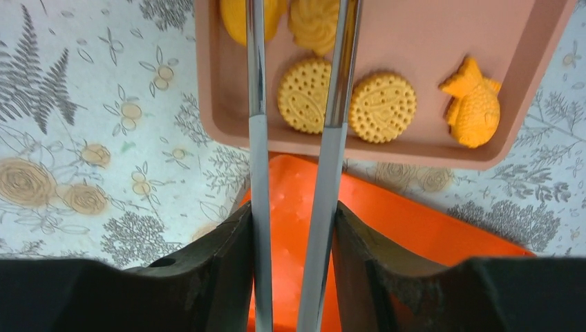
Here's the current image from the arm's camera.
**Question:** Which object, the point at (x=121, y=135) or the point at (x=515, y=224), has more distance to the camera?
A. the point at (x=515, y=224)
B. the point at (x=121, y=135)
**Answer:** A. the point at (x=515, y=224)

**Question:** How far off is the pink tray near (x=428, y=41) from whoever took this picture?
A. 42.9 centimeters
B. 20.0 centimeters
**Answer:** B. 20.0 centimeters

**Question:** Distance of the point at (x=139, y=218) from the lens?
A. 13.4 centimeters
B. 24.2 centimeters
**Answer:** B. 24.2 centimeters

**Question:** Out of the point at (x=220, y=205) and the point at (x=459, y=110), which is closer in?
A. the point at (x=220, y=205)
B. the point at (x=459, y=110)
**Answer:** B. the point at (x=459, y=110)

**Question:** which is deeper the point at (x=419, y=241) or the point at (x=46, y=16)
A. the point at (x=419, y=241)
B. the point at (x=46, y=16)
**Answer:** A. the point at (x=419, y=241)

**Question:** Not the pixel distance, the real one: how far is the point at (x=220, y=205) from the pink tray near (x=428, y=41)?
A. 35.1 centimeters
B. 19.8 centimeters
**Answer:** B. 19.8 centimeters

